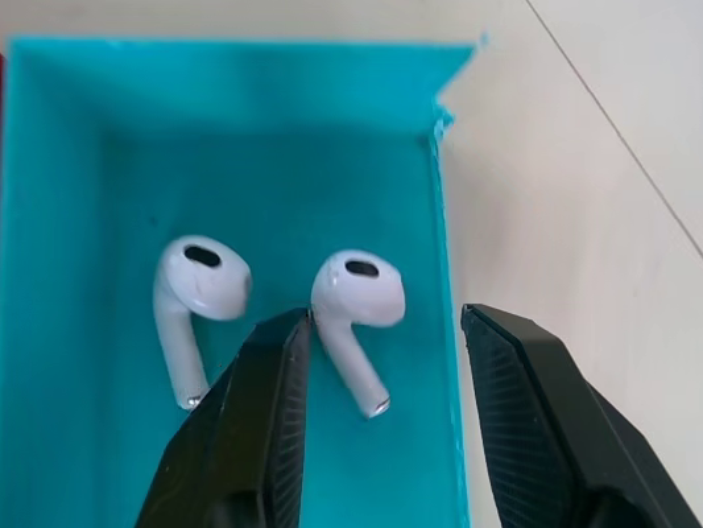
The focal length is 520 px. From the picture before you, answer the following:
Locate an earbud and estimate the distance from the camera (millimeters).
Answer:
[356, 300], 124 millimeters

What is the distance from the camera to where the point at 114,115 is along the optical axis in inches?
5.32

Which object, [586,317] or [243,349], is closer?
[243,349]

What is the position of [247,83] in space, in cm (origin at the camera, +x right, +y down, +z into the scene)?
(-2.6, -4.4, 13.0)

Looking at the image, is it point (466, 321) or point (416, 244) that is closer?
point (466, 321)

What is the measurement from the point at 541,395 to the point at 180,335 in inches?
3.60

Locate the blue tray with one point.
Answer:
[65,136]

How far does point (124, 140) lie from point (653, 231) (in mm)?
168

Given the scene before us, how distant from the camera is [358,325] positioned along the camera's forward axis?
0.457ft

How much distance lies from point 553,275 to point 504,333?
3.75 inches

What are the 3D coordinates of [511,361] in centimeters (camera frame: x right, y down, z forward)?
(2.3, 1.4, 7.4)

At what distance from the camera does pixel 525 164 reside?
6.70 inches

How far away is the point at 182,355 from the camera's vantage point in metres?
0.128

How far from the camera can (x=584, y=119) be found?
0.578ft

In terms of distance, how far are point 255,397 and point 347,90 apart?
93mm

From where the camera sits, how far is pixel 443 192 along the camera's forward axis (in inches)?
6.33

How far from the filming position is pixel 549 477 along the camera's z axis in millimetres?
61

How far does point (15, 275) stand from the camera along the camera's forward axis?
0.106 m
